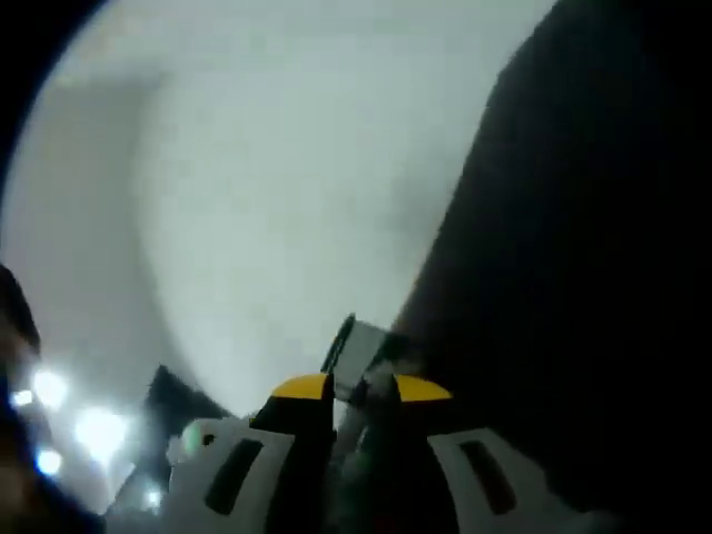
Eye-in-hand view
<question>what is distance of the spot at pixel (x=189, y=278) to the camera
Tell me briefly.</question>
<answer>Approximately 92.8 cm.</answer>
<question>Is the distance from the camera to the spot at pixel (x=188, y=127) smaller than the distance from the camera to the spot at pixel (x=461, y=120)? (yes/no)</question>
<answer>No</answer>
<question>Kindly provide the distance between the spot at pixel (x=352, y=284) and the spot at pixel (x=188, y=127). Tell me briefly.</question>
<answer>roughly 84.8 cm</answer>
<question>the depth at the spot at pixel (x=260, y=337)? Tell me briefly.</question>
<answer>95.8 cm, roughly.</answer>
<question>I'm wondering how far the spot at pixel (x=260, y=337) is from the spot at pixel (x=461, y=120). Tell me briefly.</question>
<answer>Best guess: 107.8 cm.</answer>
<question>From this vantage point, how far off is the spot at pixel (x=543, y=176)? Tell me briefly.</question>
<answer>Its depth is about 12.0 cm.</answer>
